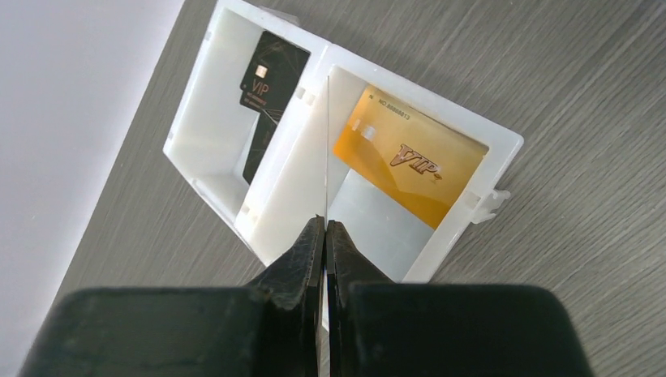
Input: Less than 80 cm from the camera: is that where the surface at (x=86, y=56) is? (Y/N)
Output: Y
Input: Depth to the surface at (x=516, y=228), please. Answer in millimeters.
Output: 221 mm
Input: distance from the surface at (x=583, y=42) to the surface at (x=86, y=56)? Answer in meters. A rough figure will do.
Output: 0.49 m
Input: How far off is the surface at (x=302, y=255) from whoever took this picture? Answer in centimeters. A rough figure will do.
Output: 10 cm
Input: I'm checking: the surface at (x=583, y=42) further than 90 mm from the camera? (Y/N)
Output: Y
